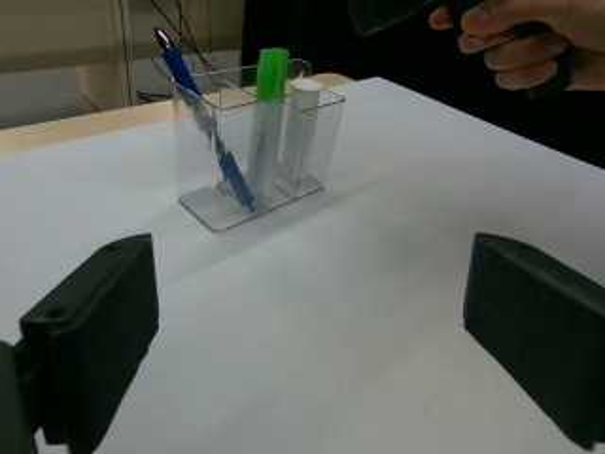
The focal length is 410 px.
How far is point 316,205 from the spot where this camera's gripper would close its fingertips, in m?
0.254

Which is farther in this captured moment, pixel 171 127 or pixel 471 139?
pixel 471 139

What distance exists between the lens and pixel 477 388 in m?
0.241

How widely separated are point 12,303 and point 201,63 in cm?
165.8

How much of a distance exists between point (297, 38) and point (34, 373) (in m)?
1.398

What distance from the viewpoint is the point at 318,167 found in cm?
35.9

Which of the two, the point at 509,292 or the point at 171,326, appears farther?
the point at 171,326

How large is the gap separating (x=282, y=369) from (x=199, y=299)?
71 millimetres

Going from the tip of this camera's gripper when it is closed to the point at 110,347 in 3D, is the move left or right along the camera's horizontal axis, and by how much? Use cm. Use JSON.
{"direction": "left", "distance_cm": 3.8}

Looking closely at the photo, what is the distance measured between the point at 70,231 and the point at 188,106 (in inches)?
4.99

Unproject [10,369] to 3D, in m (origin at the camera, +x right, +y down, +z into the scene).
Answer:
(-0.042, 0.020, 0.056)

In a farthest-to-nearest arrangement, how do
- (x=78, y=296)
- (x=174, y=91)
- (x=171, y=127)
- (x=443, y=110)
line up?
(x=443, y=110) → (x=171, y=127) → (x=174, y=91) → (x=78, y=296)

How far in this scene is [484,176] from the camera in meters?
0.454

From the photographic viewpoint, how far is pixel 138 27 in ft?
5.073

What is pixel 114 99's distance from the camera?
1696mm

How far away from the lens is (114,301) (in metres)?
0.074

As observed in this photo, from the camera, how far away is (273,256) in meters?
0.305

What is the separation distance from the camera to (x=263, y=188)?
1.049ft

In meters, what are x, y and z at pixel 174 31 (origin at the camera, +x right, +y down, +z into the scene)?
(-0.504, -0.771, 1.585)

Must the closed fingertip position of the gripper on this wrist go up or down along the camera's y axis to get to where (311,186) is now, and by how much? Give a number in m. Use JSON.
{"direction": "up", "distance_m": 0.044}

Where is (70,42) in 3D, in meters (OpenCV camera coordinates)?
(-0.840, -0.669, 1.433)

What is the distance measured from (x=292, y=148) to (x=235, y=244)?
0.086 meters

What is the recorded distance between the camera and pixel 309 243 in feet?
1.061

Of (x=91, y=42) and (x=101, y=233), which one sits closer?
(x=101, y=233)

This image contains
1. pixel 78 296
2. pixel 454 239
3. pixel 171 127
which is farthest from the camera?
pixel 171 127

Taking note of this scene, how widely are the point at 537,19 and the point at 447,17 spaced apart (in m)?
0.058

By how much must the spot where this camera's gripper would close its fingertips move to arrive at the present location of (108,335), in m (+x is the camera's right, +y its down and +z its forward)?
(-0.038, 0.012, -0.042)
